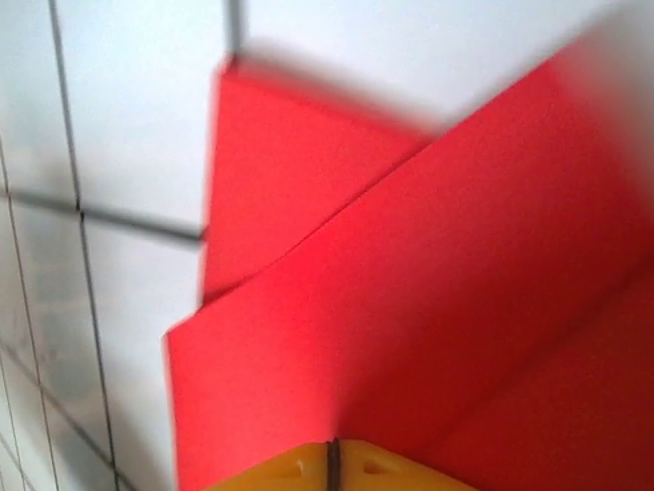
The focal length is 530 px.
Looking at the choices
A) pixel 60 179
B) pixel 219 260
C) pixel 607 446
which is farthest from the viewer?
pixel 60 179

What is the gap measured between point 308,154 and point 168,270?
65mm

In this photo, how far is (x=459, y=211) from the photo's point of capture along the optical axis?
2.74 inches

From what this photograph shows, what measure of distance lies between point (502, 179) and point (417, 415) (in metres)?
0.04

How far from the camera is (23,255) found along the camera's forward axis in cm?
25.0

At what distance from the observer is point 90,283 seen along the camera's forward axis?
0.18 meters

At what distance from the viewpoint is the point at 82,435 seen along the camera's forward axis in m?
0.23

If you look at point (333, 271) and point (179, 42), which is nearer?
point (333, 271)

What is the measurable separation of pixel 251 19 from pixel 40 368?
0.782 ft

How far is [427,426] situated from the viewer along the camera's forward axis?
0.257ft

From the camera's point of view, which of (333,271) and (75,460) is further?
(75,460)

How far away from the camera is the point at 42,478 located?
31.1 cm

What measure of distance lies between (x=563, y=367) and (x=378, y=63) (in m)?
0.05

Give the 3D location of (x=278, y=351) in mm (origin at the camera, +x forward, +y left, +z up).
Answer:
(104, 10, -21)

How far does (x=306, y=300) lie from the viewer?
0.312 feet

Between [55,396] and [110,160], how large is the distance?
155mm

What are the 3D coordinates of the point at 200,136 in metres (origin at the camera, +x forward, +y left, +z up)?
(0.115, 0.027, 0.023)

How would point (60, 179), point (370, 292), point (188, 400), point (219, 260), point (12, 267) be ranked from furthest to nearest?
1. point (12, 267)
2. point (60, 179)
3. point (188, 400)
4. point (219, 260)
5. point (370, 292)

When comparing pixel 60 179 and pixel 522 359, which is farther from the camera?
pixel 60 179

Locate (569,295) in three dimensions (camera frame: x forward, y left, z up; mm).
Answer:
(60, -28, -6)

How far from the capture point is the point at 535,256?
6.3 cm

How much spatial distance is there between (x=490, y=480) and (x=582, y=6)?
60 mm

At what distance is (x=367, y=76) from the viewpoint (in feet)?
0.26
